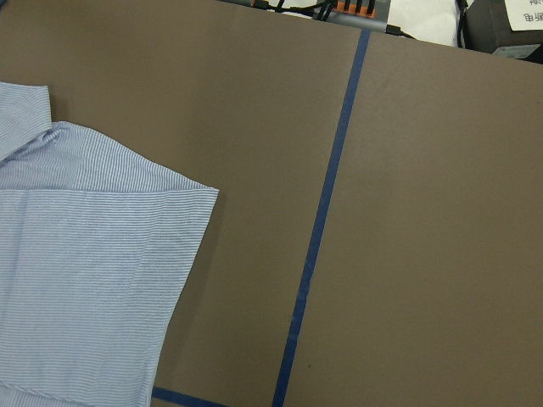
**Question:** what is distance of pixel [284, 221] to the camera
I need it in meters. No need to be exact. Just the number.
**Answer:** 0.38

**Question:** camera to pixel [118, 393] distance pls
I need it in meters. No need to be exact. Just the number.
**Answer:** 0.36

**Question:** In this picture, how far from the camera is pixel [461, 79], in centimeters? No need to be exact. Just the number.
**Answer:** 40

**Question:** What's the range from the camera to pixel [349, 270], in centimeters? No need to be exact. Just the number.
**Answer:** 37

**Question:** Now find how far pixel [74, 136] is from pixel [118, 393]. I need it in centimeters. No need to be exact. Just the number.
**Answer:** 25

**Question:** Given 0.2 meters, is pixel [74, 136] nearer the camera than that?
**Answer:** No

